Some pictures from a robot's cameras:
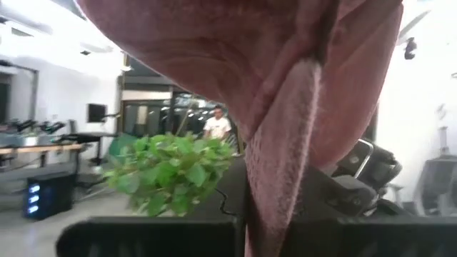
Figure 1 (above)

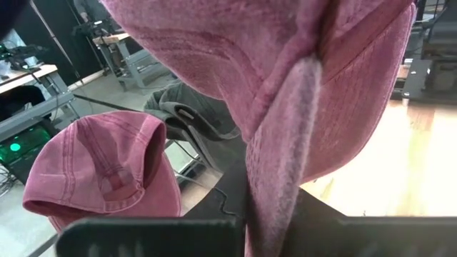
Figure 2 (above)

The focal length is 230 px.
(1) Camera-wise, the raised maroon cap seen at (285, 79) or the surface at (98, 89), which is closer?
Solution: The raised maroon cap seen at (285, 79)
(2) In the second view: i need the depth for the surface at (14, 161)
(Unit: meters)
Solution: 2.0 metres
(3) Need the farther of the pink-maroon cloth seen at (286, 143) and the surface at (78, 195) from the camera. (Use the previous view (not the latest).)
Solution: The surface at (78, 195)
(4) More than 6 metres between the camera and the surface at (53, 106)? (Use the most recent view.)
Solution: No
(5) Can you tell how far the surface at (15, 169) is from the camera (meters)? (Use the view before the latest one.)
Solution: 2.8 metres
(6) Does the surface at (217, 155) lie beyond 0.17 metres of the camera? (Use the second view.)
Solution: Yes
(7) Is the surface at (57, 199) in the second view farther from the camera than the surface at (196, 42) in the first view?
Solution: Yes
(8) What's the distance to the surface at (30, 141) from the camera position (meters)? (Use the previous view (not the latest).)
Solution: 2.8 metres
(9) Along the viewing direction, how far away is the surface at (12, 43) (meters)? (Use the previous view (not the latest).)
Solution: 3.4 metres
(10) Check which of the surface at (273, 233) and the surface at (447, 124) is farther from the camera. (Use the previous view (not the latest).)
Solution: The surface at (447, 124)
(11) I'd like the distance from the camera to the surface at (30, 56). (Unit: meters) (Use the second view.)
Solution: 2.5 metres
